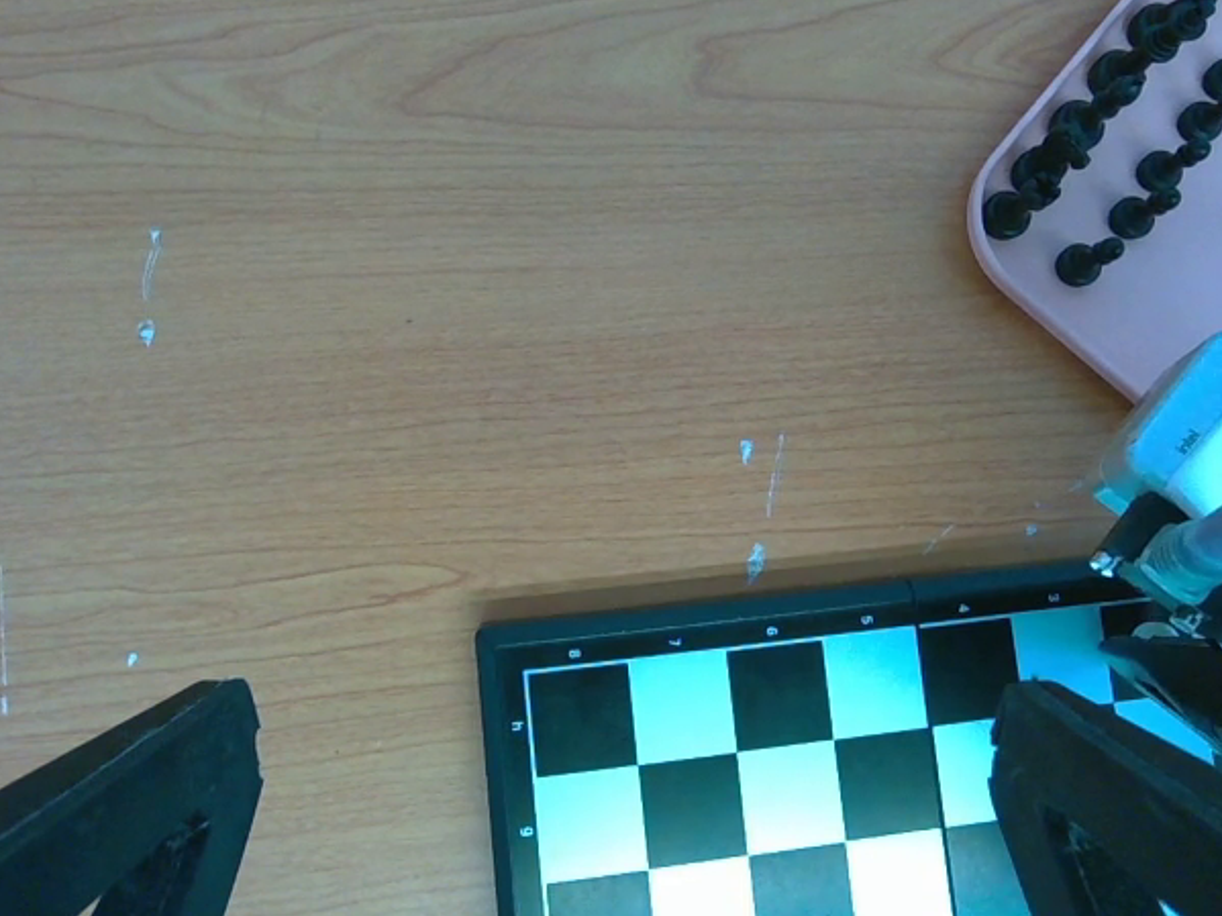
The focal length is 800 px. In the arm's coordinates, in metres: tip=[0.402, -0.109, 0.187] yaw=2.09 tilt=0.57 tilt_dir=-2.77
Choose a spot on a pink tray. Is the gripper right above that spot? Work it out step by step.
Pink tray: pixel (1180, 307)
Spot straight below the gripper: (580, 615)
Offset right in the image ≈ 0.221 m
Offset up in the image ≈ 0.109 m
Image right, in the arm's axes = (cos(yaw), sin(yaw)) = (cos(2.09), sin(2.09)) = (-0.496, 0.868)
Image up, in the arm's axes = (-sin(yaw), cos(yaw)) = (-0.868, -0.496)
Move = offset right × image right + offset up × image up = 0.221 × (-0.496, 0.868) + 0.109 × (-0.868, -0.496) = (-0.204, 0.138) m
New position = tip + move = (0.402, -0.109) + (-0.204, 0.138) = (0.198, 0.029) m
Distance to move = √((-0.204)² + 0.138²) = 0.246 m
Lined up (within 0.02 m)? 0.246 ≥ 0.02, so no
